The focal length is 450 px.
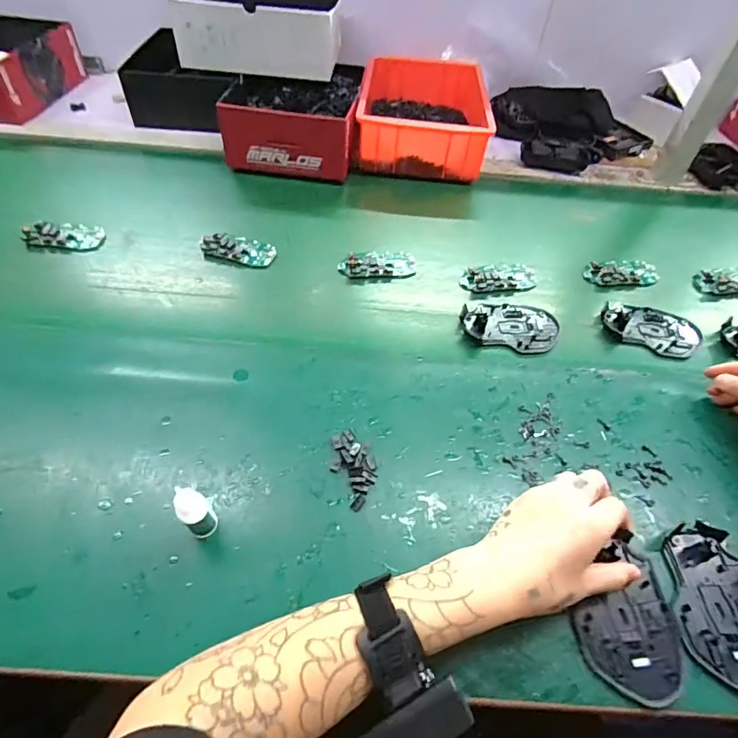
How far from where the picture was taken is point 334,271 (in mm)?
578

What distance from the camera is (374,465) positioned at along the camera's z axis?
41.1 centimetres

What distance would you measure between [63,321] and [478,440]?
459 millimetres

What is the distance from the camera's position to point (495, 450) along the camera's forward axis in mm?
430

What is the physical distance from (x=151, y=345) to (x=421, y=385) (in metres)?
0.29

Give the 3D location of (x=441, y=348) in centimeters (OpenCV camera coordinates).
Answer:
(8.1, -2.3, 50.8)

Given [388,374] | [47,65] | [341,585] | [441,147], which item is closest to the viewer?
[341,585]

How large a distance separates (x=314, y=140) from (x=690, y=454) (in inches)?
24.20

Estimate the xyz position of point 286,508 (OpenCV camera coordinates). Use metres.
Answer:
(-0.070, 0.119, 0.386)

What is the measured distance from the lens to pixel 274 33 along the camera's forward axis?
0.67m

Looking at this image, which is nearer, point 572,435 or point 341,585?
point 341,585

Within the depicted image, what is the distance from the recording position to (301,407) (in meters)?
0.45

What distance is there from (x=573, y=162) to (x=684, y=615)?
676mm

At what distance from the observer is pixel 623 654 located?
33.2cm

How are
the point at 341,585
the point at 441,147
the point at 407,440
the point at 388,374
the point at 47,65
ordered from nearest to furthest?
1. the point at 341,585
2. the point at 407,440
3. the point at 388,374
4. the point at 441,147
5. the point at 47,65

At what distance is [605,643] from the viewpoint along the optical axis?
336 millimetres

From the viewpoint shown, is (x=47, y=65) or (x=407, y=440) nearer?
(x=407, y=440)

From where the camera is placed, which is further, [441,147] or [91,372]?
[441,147]

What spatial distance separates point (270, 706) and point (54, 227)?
2.003 feet

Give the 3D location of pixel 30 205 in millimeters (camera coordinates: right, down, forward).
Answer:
(-464, -224, 623)

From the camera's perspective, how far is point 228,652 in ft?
0.89

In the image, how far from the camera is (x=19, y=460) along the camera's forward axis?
39.5cm

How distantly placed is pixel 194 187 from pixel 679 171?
77.1cm
